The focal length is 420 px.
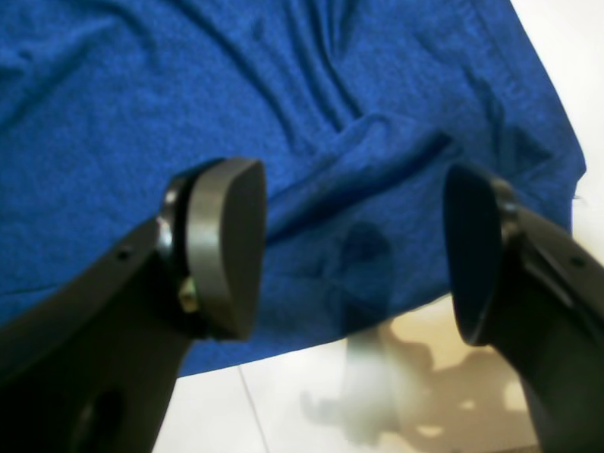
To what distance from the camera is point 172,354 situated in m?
0.09

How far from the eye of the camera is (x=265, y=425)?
22.3 cm

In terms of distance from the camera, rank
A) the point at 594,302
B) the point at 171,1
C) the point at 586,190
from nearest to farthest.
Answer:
1. the point at 594,302
2. the point at 586,190
3. the point at 171,1

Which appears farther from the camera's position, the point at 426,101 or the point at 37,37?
the point at 37,37

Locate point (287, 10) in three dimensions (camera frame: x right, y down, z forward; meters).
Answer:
(-0.006, -0.102, 0.199)

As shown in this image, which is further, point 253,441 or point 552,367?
point 253,441

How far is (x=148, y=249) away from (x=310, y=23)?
0.502 feet

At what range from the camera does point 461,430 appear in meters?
0.19

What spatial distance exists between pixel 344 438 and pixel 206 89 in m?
0.19

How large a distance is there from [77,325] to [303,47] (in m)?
0.17

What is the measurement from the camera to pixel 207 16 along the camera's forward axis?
0.21m

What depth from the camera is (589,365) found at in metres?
0.06

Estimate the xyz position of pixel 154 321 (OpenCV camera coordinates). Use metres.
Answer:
(-0.028, 0.018, 0.083)

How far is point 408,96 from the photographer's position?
0.18 m

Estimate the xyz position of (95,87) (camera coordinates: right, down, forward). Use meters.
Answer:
(-0.111, -0.076, 0.242)

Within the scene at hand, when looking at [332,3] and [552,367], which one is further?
[332,3]

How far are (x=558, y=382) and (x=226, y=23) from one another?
0.21 meters

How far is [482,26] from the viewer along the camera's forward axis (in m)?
0.17

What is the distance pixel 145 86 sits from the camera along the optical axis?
23.1 centimetres

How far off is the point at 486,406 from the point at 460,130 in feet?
0.42

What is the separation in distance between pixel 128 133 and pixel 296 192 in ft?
0.34

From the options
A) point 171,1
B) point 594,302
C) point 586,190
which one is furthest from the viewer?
point 171,1

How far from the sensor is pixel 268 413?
0.22 metres
